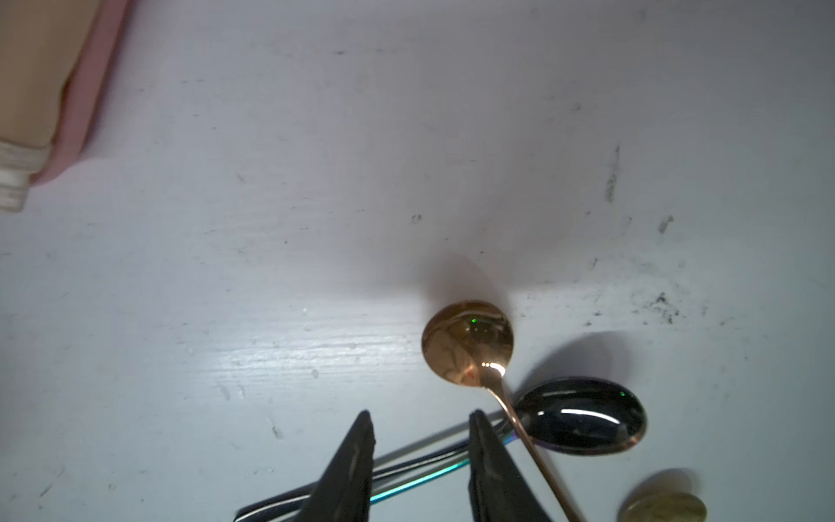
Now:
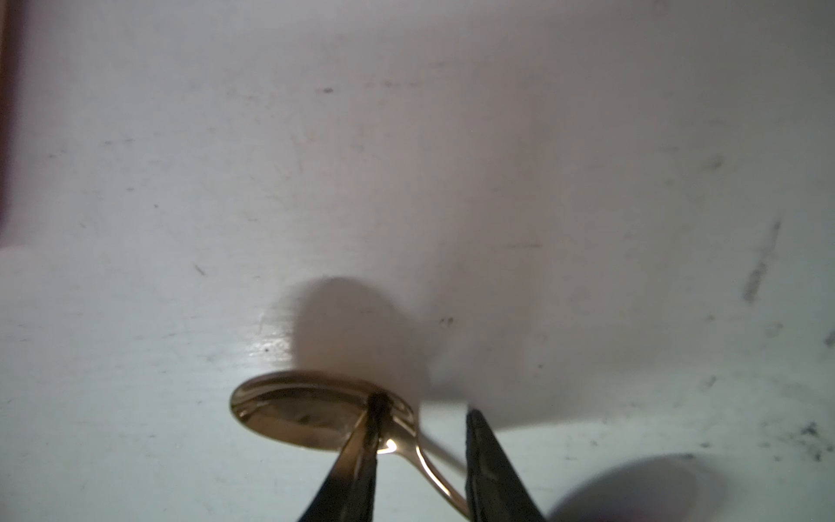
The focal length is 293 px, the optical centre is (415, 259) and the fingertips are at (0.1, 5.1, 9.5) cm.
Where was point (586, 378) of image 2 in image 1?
[514, 261]
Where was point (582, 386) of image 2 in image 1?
[513, 268]
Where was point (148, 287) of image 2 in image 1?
[199, 191]
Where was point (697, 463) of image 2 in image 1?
[595, 329]
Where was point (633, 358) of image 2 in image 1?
[543, 245]
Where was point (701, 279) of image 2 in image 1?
[578, 186]
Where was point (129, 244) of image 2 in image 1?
[189, 156]
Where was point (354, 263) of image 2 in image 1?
[353, 173]
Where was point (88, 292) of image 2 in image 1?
[151, 195]
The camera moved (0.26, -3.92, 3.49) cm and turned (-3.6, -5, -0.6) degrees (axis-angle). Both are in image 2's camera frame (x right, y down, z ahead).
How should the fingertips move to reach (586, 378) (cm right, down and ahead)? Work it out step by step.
Match in image 1: (514, 261)
Lens distortion: small
Corrected for the turn = (514, 261) rotated by (3.6, 5, 0.6) degrees = (544, 244)
Shift in y = 244 - 378 = -134 px
Pixels from centre = 244 - 259 = -15 px
Depth = (focal length * move down - pixels from centre * move ahead) / shift = (293 * (-3.92) - (-15) * 3.49) / (-134) = (-1148.56 - (-52.35)) / (-134) = -1096.21 / (-134) = 8.2 cm
Right of the camera ≈ 4.8 cm
Down from the camera ≈ 3.1 cm
Offset = (right, down, depth) - fingertips = (4.8, 3.1, 8.2) - (0.1, 5.1, 9.5) = (4.7, -2.0, -1.3) cm
Between the fingers? no
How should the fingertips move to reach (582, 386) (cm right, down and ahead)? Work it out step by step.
Match in image 1: (513, 268)
Lens distortion: small
Corrected for the turn = (513, 268) rotated by (3.6, 5, 0.6) degrees = (542, 251)
Shift in y = 251 - 386 = -135 px
Pixels from centre = 251 - 259 = -8 px
Depth = (focal length * move down - pixels from centre * move ahead) / shift = (293 * (-3.92) - (-8) * 3.49) / (-135) = (-1148.56 - (-27.92)) / (-135) = -1120.64 / (-135) = 8.3 cm
Right of the camera ≈ 4.8 cm
Down from the camera ≈ 3.4 cm
Offset = (right, down, depth) - fingertips = (4.8, 3.4, 8.3) - (0.1, 5.1, 9.5) = (4.7, -1.7, -1.2) cm
Between the fingers? no
